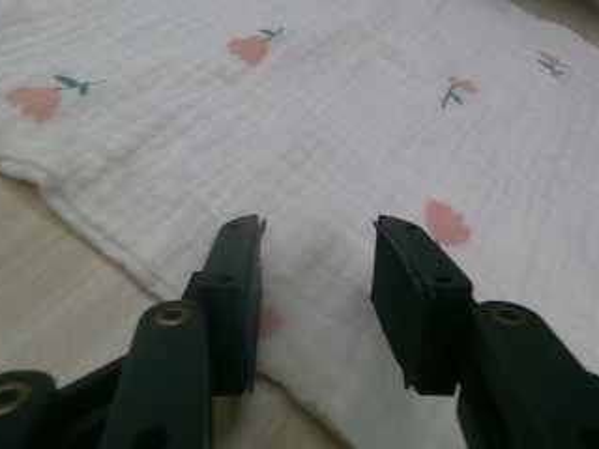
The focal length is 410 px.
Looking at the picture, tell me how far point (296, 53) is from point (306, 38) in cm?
1.3

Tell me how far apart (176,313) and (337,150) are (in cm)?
10.2

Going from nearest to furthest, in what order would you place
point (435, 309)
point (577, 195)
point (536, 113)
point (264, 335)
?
point (435, 309)
point (264, 335)
point (577, 195)
point (536, 113)

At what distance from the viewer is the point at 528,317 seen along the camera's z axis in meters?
0.068

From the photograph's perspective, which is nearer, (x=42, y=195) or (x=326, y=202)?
(x=42, y=195)

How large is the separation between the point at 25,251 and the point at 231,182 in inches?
2.41

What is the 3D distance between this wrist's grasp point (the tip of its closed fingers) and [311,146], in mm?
51

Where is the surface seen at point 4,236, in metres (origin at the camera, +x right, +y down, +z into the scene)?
(-0.077, 0.003, 0.102)

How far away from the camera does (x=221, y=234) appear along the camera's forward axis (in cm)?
8.9

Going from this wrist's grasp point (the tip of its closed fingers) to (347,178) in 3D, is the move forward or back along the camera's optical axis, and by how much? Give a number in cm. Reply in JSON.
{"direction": "forward", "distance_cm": 3.3}

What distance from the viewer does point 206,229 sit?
12.0cm

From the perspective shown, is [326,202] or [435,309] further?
[326,202]

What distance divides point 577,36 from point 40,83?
1.017 feet

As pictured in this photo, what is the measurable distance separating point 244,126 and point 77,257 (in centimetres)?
7.2

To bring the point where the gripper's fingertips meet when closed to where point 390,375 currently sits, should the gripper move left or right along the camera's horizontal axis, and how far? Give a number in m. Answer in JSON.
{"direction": "right", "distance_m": 0.021}

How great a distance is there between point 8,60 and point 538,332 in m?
0.167

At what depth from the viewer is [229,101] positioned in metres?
0.150

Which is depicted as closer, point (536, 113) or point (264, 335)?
point (264, 335)

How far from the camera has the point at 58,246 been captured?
0.105 metres

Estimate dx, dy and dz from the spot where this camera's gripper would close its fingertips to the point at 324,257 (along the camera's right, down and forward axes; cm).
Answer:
(0.4, 0.3, 1.3)

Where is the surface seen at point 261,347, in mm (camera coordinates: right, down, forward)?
(-10, 32, 107)

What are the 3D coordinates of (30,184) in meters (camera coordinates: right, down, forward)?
(-0.076, -0.011, 0.111)

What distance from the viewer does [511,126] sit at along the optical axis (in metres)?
0.194

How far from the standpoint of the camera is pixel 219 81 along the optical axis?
0.154 meters

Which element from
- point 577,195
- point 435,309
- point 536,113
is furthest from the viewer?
point 536,113

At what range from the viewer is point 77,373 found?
92 mm

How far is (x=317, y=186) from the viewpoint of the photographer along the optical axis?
141 millimetres
